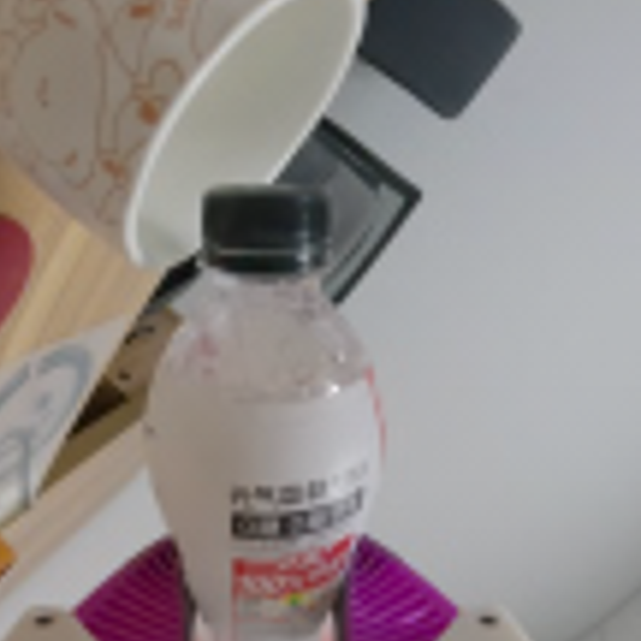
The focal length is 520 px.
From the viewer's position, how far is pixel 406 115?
1397mm

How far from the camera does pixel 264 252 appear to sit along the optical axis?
0.309 feet

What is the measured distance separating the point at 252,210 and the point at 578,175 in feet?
5.050

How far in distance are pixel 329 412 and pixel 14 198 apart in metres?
0.169

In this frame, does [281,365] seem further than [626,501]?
No

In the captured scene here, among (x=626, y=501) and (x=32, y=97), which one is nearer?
(x=32, y=97)

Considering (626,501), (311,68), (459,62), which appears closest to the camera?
(311,68)

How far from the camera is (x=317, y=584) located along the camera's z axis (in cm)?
11.0

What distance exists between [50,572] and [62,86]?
117.1 cm

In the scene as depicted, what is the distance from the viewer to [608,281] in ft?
4.605

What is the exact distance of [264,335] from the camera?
3.82 inches

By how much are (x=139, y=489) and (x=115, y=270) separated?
1165mm

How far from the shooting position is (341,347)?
0.336 ft

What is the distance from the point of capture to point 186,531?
0.337 feet

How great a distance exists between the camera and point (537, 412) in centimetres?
152.1

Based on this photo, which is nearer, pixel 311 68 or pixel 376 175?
pixel 311 68

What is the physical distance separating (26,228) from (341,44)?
0.160 meters

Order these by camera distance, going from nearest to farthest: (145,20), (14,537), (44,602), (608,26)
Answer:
(145,20) → (14,537) → (44,602) → (608,26)

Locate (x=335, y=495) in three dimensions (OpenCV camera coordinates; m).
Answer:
(0.003, 0.035, 0.099)

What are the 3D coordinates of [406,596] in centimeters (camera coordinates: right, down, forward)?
(2.2, 6.6, 11.2)

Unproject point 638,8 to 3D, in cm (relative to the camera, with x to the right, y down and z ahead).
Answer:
(106.0, -100.3, 118.4)

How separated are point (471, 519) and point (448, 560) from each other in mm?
194

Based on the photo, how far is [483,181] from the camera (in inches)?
55.32
